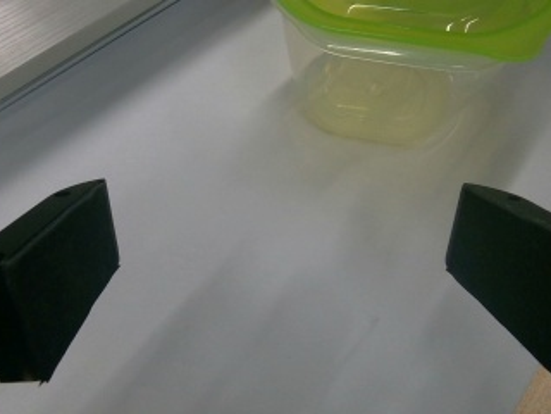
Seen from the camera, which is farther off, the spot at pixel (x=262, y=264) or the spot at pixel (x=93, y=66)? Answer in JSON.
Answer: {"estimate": "spot at pixel (x=93, y=66)"}
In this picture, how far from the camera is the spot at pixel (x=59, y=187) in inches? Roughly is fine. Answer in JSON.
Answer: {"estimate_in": 6}
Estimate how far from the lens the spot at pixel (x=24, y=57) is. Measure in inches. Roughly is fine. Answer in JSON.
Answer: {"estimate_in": 7}
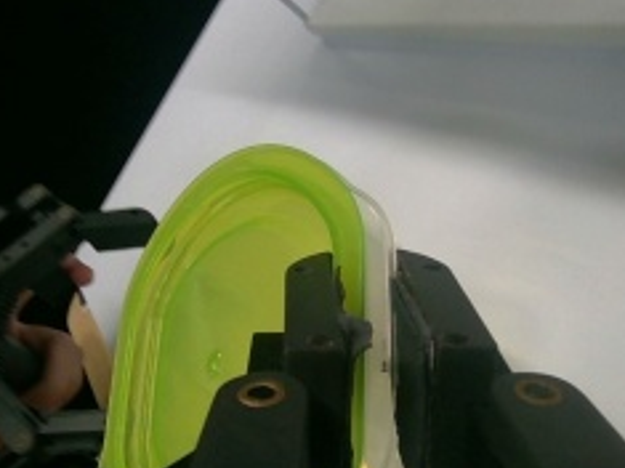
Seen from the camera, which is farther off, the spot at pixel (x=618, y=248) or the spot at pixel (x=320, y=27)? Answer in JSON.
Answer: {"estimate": "spot at pixel (x=320, y=27)"}
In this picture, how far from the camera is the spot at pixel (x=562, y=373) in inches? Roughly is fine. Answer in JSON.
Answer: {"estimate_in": 6}
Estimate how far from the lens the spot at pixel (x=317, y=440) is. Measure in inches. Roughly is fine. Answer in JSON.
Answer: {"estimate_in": 3}
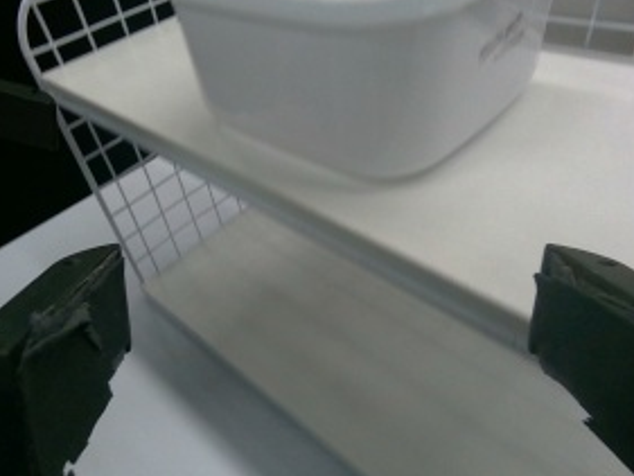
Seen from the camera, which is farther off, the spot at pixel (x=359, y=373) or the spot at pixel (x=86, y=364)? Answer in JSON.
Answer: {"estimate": "spot at pixel (x=359, y=373)"}
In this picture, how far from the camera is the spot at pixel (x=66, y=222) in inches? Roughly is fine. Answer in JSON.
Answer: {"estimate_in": 20}
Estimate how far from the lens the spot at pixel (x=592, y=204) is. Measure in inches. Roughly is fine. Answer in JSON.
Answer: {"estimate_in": 6}
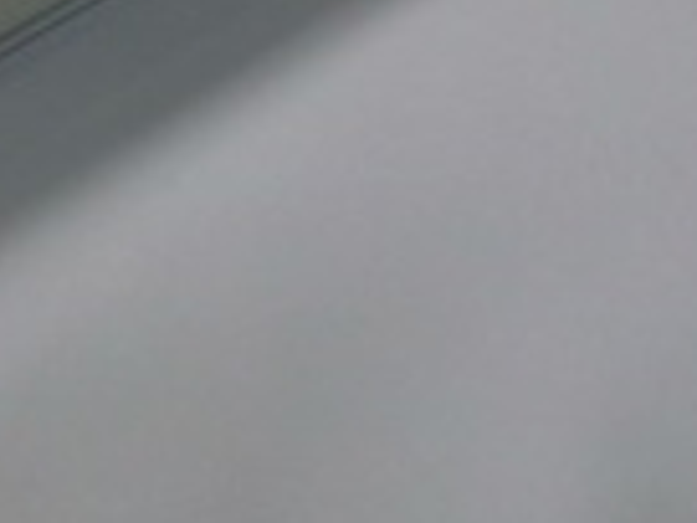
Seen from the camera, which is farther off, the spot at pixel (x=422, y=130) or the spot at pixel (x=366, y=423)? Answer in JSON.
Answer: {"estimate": "spot at pixel (x=422, y=130)"}
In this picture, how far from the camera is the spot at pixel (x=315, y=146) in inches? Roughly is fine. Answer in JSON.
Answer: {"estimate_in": 8}
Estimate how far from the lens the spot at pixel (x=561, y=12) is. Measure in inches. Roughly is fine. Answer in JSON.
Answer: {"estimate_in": 9}
